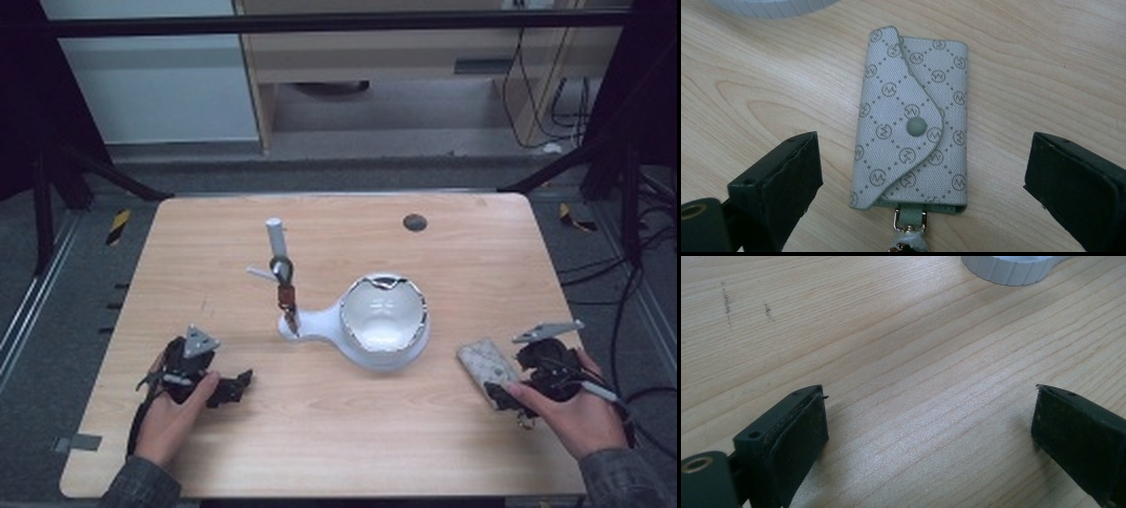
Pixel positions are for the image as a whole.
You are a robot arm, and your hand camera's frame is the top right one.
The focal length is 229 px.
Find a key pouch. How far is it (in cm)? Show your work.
Location: (912, 118)
Edge pixels: (908, 203), (914, 38)
Size in the image = √((914 − 908)² + (203 − 38)²) = 165 px
Physical size ≈ 9.6 cm
Distance from the camera = focal length × physical size / size in the image = 229 × 9.6 / 165 = 13.3 cm
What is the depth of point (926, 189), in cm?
12.1
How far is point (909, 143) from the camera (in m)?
0.12
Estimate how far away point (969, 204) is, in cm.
13.6
